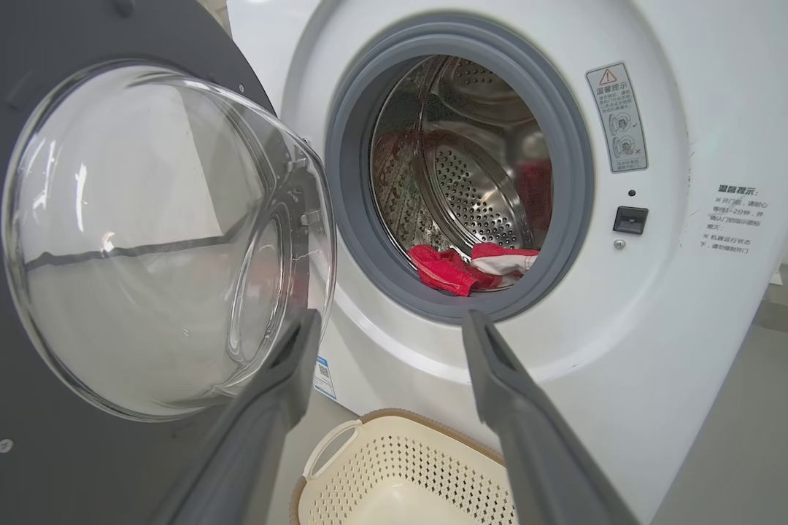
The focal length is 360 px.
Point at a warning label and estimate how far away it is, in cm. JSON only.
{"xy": [608, 79], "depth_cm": 26.7}
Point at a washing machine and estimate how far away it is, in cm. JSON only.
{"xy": [667, 99], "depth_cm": 24.4}
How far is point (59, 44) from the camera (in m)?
0.20
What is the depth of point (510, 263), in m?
0.47
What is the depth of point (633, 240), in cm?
30.2
